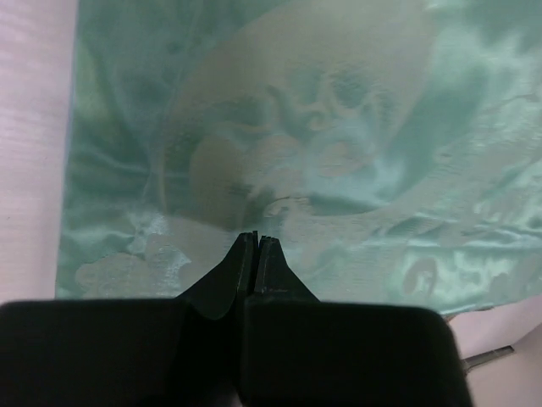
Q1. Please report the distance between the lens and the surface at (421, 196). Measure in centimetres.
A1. Roughly 17.9 cm from the viewpoint.

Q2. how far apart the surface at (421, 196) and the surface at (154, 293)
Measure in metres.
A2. The distance is about 0.147 m.

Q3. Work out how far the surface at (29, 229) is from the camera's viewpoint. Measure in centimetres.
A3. Depth: 12.3 cm.

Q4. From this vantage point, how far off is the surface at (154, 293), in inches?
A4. The surface at (154, 293) sits about 6.3 in away.

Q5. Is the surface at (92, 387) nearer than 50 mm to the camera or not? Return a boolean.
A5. True

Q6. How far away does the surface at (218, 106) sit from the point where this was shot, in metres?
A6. Depth: 0.117 m.

